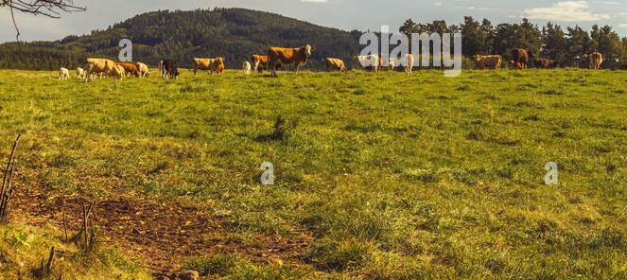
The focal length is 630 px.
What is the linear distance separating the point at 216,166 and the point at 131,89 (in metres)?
17.3

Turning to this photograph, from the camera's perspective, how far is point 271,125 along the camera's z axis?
75.2 ft

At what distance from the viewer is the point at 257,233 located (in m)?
11.4

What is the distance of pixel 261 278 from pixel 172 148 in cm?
1042

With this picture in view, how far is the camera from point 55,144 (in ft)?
61.7

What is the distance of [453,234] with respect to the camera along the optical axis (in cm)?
1127

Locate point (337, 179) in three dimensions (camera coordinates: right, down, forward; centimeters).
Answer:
(63, 97, 1591)

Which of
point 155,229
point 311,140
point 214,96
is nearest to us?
point 155,229

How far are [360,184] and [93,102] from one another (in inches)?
682

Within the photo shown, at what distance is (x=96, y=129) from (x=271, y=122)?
5823 mm

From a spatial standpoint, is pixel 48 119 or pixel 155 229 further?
pixel 48 119

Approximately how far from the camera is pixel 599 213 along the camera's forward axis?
44.1ft

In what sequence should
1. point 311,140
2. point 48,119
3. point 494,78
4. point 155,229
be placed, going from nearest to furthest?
point 155,229, point 311,140, point 48,119, point 494,78

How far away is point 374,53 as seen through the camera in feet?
159

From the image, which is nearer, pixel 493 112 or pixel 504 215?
pixel 504 215

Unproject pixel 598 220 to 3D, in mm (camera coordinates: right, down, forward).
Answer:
(6049, 1748, 12781)

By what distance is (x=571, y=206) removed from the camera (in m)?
13.6

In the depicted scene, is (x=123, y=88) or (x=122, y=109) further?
(x=123, y=88)

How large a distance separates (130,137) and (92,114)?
5.20 m

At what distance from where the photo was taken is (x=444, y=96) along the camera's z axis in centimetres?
2981

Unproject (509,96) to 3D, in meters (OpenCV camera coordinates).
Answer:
(9.68, -2.14, 29.98)

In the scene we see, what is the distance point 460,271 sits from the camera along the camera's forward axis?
30.2 ft

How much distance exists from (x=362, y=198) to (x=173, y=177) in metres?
4.66
